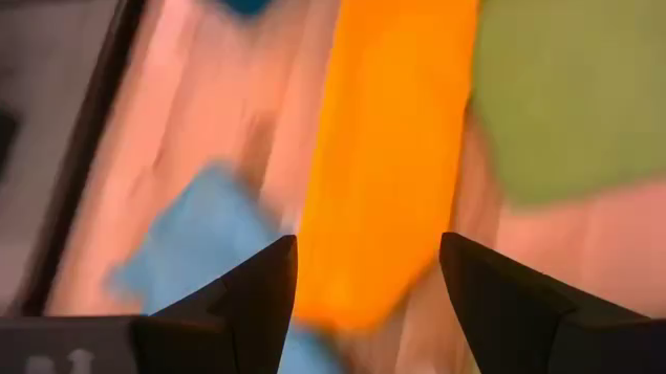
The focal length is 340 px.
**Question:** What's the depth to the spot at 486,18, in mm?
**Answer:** Somewhere near 224 millimeters.

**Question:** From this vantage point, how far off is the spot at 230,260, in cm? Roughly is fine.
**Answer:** About 24 centimeters from the camera.

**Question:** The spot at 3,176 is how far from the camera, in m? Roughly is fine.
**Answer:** Roughly 2.09 meters from the viewpoint.

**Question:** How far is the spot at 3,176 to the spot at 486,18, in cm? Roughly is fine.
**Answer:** Roughly 284 centimeters.

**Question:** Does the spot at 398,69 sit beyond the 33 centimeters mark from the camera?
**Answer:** no

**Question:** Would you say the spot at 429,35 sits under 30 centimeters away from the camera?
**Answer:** yes

